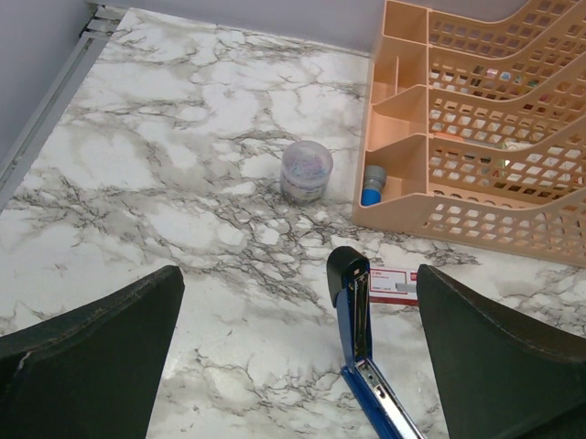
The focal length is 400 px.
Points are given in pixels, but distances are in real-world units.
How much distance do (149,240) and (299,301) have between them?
179mm

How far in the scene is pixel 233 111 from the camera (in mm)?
548

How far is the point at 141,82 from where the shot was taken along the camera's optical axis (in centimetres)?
55.9

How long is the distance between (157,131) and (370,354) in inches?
14.80

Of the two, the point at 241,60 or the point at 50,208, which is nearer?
the point at 50,208

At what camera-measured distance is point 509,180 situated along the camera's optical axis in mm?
485

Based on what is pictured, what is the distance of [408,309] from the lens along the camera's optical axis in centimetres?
43.3

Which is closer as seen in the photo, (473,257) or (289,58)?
(473,257)

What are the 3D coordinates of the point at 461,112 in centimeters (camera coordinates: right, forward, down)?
(22.2, 50.9, -14.1)

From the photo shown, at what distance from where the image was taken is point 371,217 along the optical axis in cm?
45.9

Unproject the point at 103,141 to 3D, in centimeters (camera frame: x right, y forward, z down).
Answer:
(-23.5, 50.6, -9.7)

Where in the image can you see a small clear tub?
[306, 171]

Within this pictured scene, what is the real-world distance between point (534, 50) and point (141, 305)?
58.2 cm

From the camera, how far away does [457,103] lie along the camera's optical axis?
51.0 centimetres

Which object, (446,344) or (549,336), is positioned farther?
(446,344)

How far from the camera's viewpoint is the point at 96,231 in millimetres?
448

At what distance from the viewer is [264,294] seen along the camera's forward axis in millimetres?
429

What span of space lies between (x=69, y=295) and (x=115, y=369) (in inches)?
14.27
